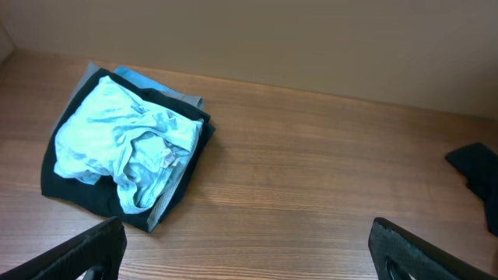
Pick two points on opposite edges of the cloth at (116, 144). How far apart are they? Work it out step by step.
True span: about 20.5 cm
Opposite edges: (67, 120), (179, 175)
Span in pixels = sqrt((179 - 67)^2 + (175 - 120)^2) = 125 px
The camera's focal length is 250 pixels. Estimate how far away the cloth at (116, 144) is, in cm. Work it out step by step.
Depth = focal length * true span / span in pixels = 250 * 20.5 / 125 = 41.0 cm
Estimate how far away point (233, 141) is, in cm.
62.0
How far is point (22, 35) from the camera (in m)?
0.609
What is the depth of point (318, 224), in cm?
55.0
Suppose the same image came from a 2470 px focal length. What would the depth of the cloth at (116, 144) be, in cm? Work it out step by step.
Depth = focal length * true span / span in pixels = 2470 * 20.5 / 125 = 405.1 cm
